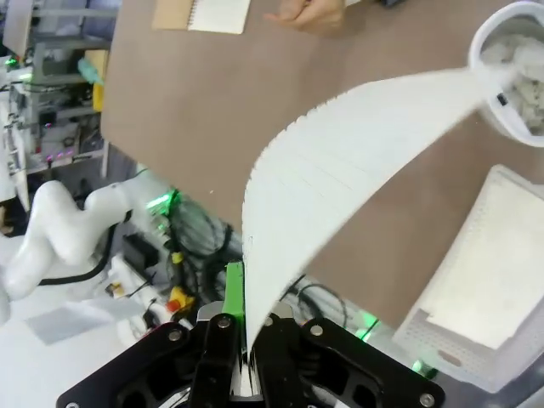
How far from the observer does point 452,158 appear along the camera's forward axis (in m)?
0.367

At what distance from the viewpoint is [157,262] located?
41.51 inches

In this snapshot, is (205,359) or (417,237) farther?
(417,237)

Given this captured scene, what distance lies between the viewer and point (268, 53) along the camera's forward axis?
47.1 cm

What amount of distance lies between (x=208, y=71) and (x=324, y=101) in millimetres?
248

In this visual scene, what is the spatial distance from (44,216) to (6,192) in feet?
5.289

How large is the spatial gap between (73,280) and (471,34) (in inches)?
43.66

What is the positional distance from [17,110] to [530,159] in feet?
9.557

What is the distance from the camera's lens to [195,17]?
1.719 ft

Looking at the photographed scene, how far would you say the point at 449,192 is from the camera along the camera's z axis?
382 millimetres

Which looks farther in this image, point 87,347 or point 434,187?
point 87,347

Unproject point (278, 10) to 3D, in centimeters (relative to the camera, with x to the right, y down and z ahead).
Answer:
(0.9, -32.9, 43.4)

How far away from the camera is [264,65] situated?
480 millimetres

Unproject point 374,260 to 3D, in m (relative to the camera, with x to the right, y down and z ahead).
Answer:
(0.163, 0.080, 0.475)

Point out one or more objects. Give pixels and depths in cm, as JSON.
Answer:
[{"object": "bin", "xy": [514, 76], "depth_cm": 24.5}]

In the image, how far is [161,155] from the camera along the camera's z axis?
687 millimetres

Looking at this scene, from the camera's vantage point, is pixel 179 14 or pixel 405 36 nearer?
pixel 405 36

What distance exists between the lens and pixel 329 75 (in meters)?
0.428
